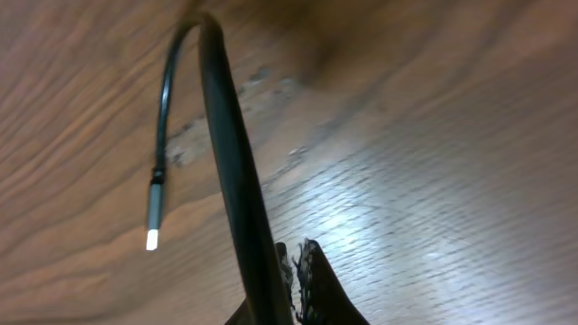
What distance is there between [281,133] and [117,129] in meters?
0.09

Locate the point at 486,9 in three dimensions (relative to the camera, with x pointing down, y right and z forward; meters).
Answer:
(-0.060, 0.078, 0.120)

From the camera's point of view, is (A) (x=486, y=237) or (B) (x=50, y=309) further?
(B) (x=50, y=309)

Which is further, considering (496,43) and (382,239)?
(382,239)

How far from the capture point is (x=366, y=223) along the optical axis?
16.7 cm

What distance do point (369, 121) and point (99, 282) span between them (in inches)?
8.60

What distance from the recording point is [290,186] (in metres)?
0.17

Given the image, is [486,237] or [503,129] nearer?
[503,129]

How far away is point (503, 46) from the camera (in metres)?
0.12

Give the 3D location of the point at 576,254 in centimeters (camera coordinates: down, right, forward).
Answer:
(4.7, 14.7, 15.5)

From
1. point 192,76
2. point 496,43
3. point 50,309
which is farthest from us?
point 50,309

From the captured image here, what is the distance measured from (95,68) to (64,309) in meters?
0.20

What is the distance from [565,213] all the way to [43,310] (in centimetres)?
35.9

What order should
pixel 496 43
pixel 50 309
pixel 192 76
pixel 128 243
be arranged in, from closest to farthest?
pixel 496 43
pixel 192 76
pixel 128 243
pixel 50 309

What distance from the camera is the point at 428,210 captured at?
15.8cm

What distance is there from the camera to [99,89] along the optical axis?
0.524ft

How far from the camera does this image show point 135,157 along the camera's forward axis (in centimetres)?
17.3

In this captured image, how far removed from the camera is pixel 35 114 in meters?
0.17

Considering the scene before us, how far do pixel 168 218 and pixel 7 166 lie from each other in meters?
0.11

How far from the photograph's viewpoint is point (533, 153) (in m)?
0.14

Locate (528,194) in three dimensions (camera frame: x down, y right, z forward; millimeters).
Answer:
(16, 116, 146)

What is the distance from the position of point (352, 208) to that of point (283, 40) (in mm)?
91

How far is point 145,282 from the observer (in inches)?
8.41
